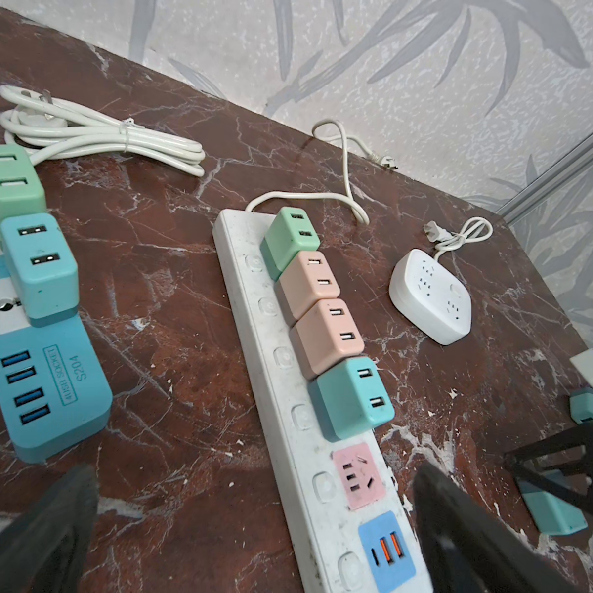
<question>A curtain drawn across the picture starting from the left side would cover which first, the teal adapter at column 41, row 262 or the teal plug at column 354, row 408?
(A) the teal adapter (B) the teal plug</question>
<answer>A</answer>
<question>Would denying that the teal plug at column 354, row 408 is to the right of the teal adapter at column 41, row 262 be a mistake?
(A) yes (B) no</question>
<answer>A</answer>
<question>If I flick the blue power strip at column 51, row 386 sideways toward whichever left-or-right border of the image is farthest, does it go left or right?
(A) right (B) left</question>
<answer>A</answer>
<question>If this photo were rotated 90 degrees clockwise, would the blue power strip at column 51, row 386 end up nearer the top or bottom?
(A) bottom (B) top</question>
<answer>B</answer>
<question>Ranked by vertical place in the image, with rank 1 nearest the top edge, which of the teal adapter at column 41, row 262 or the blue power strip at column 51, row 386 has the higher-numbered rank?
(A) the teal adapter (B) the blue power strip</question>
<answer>B</answer>
